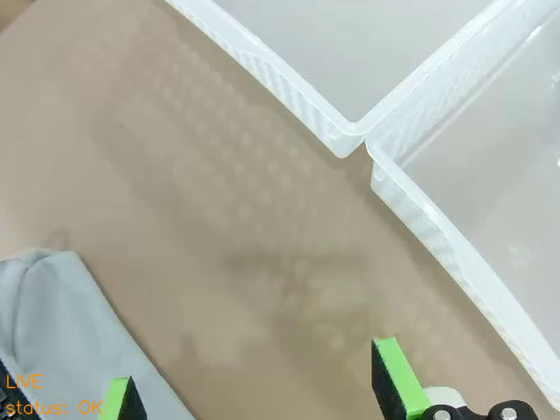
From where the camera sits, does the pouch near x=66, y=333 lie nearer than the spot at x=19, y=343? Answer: no
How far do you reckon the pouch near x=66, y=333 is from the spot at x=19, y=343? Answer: 38 mm
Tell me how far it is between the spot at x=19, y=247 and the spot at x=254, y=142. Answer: 176 mm
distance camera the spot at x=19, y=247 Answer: 255 mm
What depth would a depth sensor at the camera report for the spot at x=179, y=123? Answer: 266 mm
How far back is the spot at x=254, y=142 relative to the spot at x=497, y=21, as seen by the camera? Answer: 70 mm
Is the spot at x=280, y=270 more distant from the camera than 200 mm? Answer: yes
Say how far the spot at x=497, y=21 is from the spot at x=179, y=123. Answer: 200 mm
